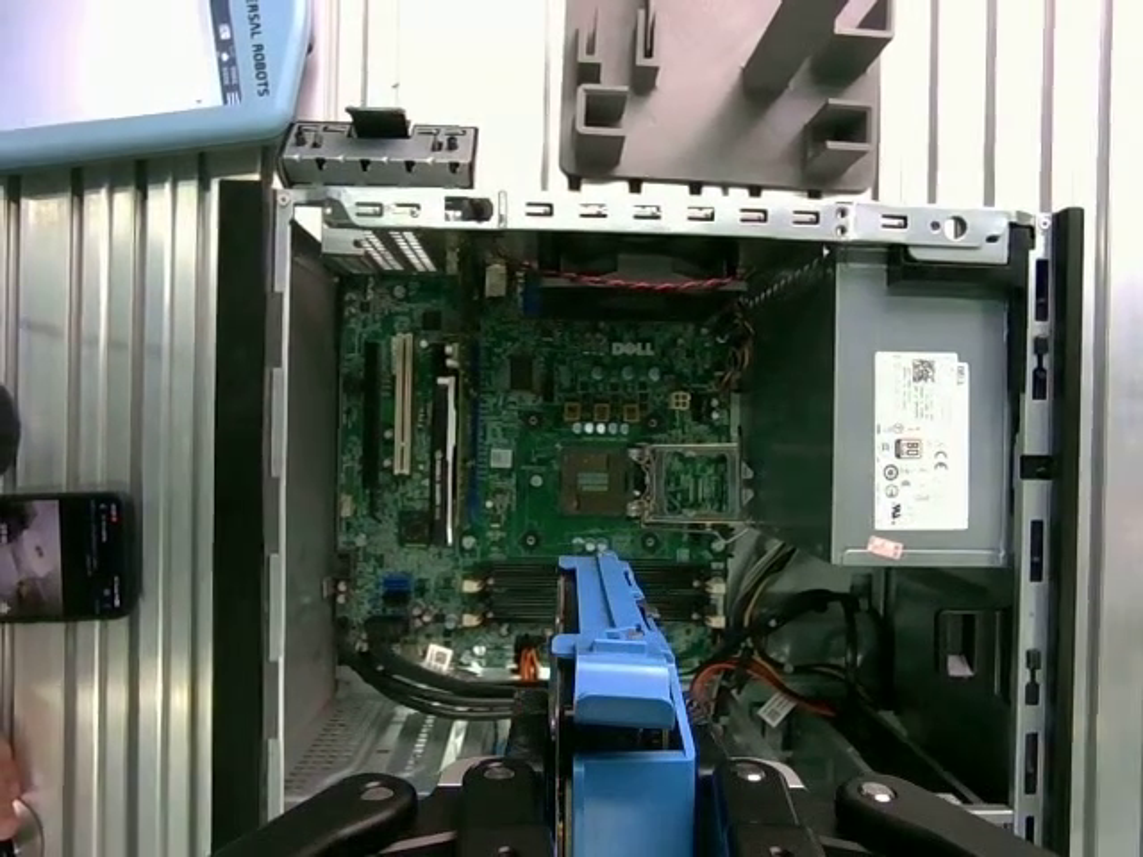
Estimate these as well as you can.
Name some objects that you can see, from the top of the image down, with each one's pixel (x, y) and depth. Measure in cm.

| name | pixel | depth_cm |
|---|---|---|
| light blue tablet | [83, 81] | 42.0 |
| black plastic bracket | [381, 149] | 32.3 |
| gray power supply unit | [879, 429] | 30.7 |
| green computer motherboard | [486, 440] | 44.0 |
| black smartphone | [65, 556] | 43.5 |

